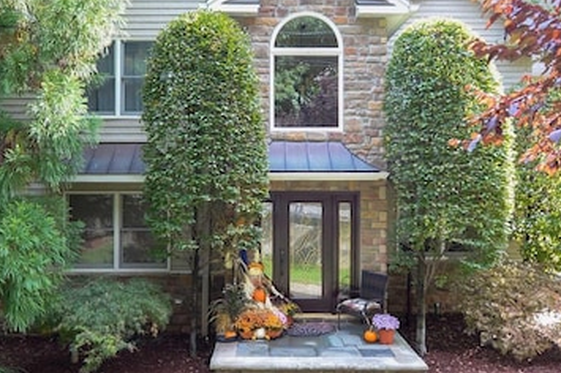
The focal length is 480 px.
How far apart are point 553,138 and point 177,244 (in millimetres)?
6148

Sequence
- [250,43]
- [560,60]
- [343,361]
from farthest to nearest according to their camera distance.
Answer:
[250,43]
[343,361]
[560,60]

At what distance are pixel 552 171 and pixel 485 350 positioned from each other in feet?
19.1

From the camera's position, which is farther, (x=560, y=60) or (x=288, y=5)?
(x=288, y=5)

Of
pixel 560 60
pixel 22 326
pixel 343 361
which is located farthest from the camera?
pixel 343 361

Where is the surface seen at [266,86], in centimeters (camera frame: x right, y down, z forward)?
(-30, -194, 924)

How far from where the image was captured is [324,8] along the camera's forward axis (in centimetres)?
922

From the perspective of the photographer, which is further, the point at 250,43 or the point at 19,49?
the point at 250,43

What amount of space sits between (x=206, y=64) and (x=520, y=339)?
21.8ft

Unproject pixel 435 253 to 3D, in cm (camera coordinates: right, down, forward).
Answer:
(255, 111, 823)

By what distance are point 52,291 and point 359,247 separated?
17.7ft

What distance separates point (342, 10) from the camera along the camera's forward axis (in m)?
9.22

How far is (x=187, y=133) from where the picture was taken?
7.49 m

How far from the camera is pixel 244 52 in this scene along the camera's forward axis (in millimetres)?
7814

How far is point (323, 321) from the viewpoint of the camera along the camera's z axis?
9056 millimetres

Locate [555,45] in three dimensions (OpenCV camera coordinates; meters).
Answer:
(1.58, -0.82, 2.89)

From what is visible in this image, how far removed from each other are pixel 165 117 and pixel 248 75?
1519 mm

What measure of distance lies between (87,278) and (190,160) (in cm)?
344

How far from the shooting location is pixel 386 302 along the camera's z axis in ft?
31.6

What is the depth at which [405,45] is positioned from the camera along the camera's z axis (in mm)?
8207

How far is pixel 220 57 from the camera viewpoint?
757 centimetres

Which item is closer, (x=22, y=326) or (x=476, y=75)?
(x=22, y=326)

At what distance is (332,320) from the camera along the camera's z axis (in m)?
9.14
